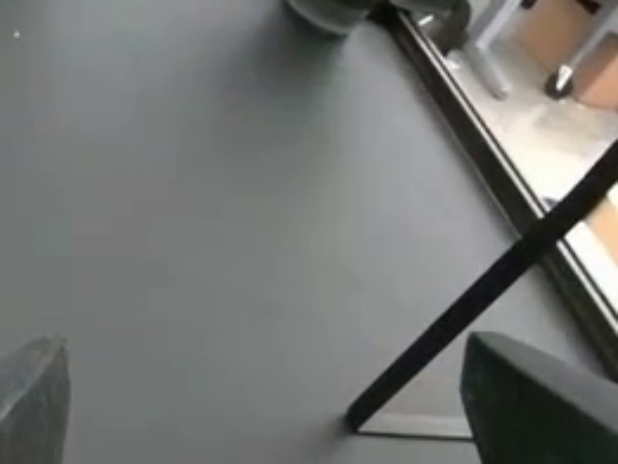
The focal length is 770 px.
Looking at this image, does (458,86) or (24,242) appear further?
(458,86)

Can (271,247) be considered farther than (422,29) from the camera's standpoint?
No

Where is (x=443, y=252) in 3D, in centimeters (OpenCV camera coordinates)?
(8.0, 1.2, 48.7)

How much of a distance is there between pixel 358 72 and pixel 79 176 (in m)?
0.31

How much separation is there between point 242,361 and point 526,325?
20.7 centimetres

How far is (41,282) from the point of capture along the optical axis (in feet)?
1.01

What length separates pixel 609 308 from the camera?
1.631 feet

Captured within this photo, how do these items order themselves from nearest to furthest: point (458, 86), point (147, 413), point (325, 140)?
point (147, 413) → point (325, 140) → point (458, 86)

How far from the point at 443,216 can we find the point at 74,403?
30.6 cm

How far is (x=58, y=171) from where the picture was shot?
0.36 m

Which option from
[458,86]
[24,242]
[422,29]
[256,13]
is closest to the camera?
[24,242]

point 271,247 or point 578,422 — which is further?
point 271,247

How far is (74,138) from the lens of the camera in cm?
38.4

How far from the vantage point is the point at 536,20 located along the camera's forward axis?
12.587ft

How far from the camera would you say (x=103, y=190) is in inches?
14.47

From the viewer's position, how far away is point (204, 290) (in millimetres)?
357

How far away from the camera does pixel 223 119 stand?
469 millimetres

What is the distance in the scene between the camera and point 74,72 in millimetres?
427

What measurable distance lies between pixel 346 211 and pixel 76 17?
209 mm

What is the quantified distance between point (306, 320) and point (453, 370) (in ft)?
0.28

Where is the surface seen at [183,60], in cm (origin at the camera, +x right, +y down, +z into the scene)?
(-8.3, -11.3, 49.6)

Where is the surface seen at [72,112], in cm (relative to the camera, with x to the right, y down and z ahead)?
(-12.8, -6.5, 39.9)

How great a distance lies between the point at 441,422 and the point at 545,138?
300.8 cm
